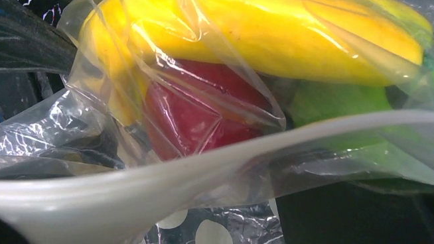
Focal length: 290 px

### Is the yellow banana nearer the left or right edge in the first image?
Right

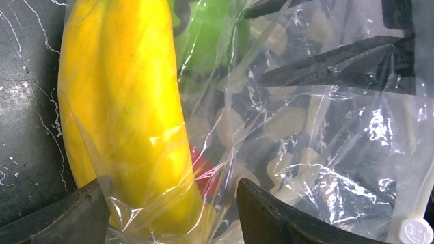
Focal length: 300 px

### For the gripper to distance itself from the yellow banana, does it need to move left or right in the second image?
Right

